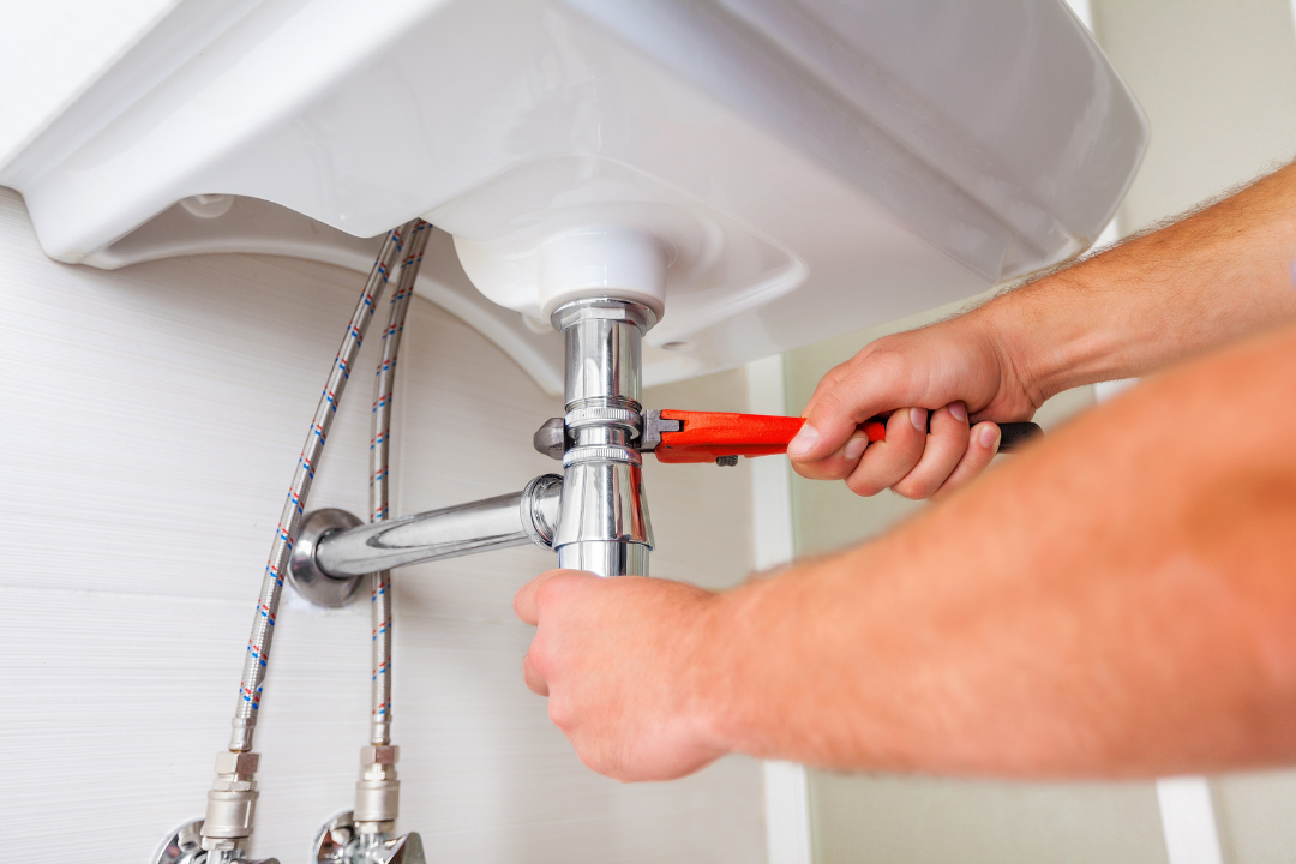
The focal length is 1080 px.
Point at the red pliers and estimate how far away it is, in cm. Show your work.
Pixel: (760, 436)
Edges: (643, 436), (1039, 432)
Span in pixels = sqrt((1039 - 643)^2 + (436 - 432)^2) = 396 px
Physical span: about 18.3 cm
Depth = focal length * physical span / span in pixels = 1080 * 18.3 / 396 = 49.9 cm
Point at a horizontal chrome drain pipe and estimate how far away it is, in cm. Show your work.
Pixel: (419, 537)
Edges: (292, 568), (559, 505)
Span in pixels = sqrt((559 - 292)^2 + (568 - 505)^2) = 274 px
Physical span: about 13.9 cm
Depth = focal length * physical span / span in pixels = 1080 * 13.9 / 274 = 54.8 cm
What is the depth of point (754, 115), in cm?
40.5
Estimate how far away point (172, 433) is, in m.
0.566
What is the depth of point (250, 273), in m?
0.605
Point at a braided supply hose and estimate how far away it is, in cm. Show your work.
Pixel: (304, 489)
Edges: (229, 749), (389, 232)
Span in pixels = sqrt((389 - 229)^2 + (749 - 232)^2) = 541 px
Physical span: about 27.3 cm
Depth = focal length * physical span / span in pixels = 1080 * 27.3 / 541 = 54.5 cm
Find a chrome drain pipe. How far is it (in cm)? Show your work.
Pixel: (603, 438)
Edges: (603, 298), (605, 575)
Span in pixels = sqrt((605 - 603)^2 + (575 - 298)^2) = 277 px
Physical span: about 12.4 cm
Depth = focal length * physical span / span in pixels = 1080 * 12.4 / 277 = 48.3 cm
